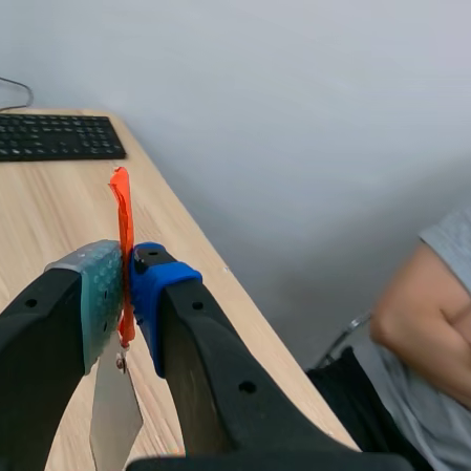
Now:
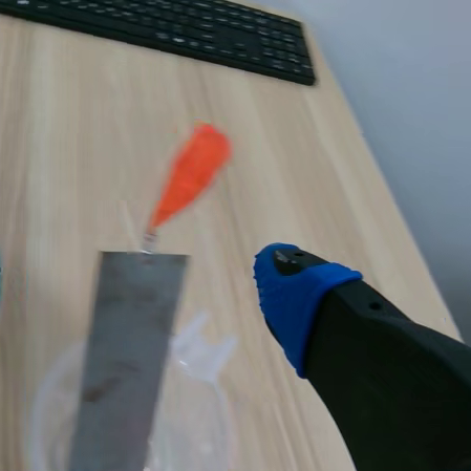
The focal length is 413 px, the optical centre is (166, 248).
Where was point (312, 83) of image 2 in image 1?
[123, 157]
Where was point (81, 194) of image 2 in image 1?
out of view
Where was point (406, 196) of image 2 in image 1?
[228, 216]
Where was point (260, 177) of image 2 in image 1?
[93, 231]
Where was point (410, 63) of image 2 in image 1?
[191, 127]
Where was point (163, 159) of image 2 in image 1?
[19, 237]
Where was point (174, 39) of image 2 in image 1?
[13, 151]
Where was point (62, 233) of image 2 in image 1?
out of view
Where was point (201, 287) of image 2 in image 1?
hidden
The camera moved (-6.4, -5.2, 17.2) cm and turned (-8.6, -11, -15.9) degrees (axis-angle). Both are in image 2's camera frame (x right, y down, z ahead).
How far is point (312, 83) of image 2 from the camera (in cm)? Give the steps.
In image 1: (123, 157)
Lens distortion: small
Without the rotation = (123, 157) rotated by (8.6, 11, 15.9) degrees = (238, 92)
Disparity in x = 238 − 312 = -74 px
Pixels from centre = 238 − 166 = 72 px
Depth = (focal length × move right − pixels from centre × move ahead) ÷ disparity = (413 × (-6.4) − 72 × 17.2) ÷ (-74) = (-2643.2 − 1238.4) ÷ (-74) = -3881.6 ÷ (-74) = 52.5 cm
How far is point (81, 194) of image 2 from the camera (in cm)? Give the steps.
In image 1: out of view, so can't triangulate
Estimated depth ≈ 33.6 cm
